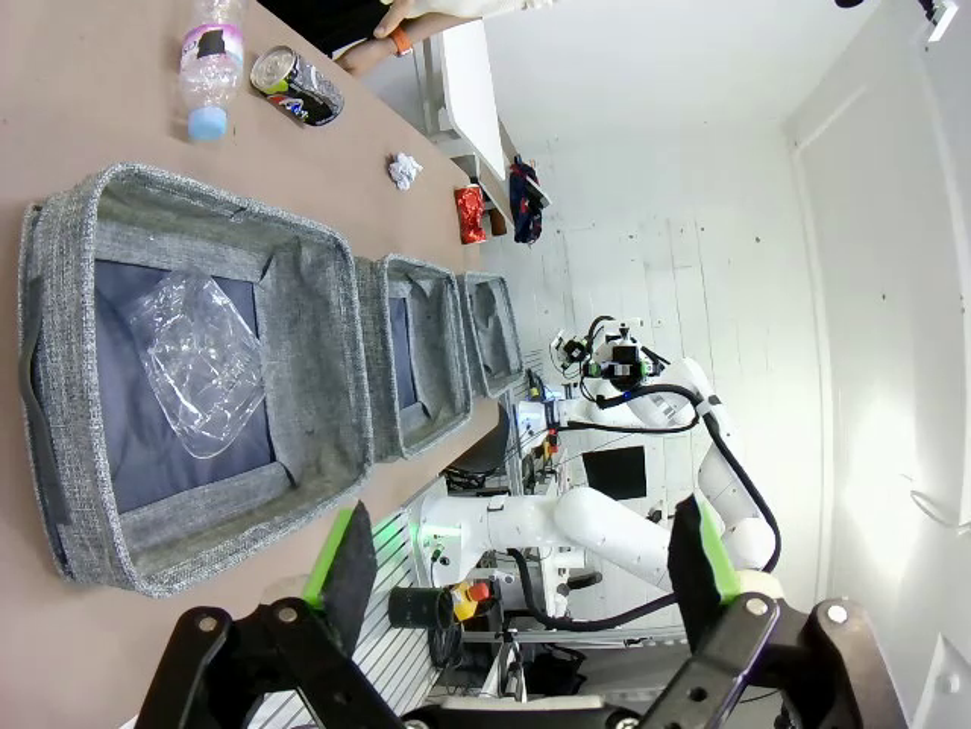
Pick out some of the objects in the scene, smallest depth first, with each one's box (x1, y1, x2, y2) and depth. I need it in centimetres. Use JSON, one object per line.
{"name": "clear plastic bottle", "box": [179, 0, 249, 141], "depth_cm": 34.2}
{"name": "clear plastic bag", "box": [127, 272, 264, 459], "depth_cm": 37.7}
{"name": "black soda can", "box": [250, 46, 343, 126], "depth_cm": 45.2}
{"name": "gray fabric basket", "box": [18, 164, 373, 597], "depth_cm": 47.2}
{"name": "crumpled white paper", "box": [388, 152, 423, 191], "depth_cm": 78.7}
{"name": "gray fabric basket", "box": [357, 255, 472, 462], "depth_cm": 80.5}
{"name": "red snack bag", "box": [455, 185, 487, 245], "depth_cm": 112.9}
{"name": "gray fabric basket", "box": [458, 272, 525, 398], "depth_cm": 115.3}
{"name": "black monitor", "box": [583, 447, 646, 500], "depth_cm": 281.9}
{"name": "dark blue backpack", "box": [510, 156, 543, 243], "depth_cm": 295.6}

